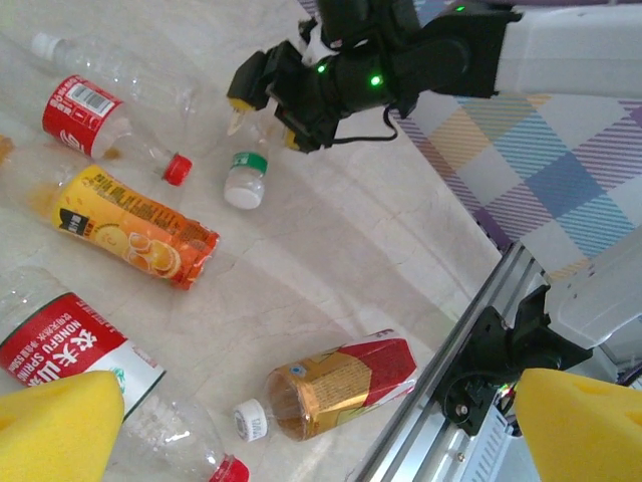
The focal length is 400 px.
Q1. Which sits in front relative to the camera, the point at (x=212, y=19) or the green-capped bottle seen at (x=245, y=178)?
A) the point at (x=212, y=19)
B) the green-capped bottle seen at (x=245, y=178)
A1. B

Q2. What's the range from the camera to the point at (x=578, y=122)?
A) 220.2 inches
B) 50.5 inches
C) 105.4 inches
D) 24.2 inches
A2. D

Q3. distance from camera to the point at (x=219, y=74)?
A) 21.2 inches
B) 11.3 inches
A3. A

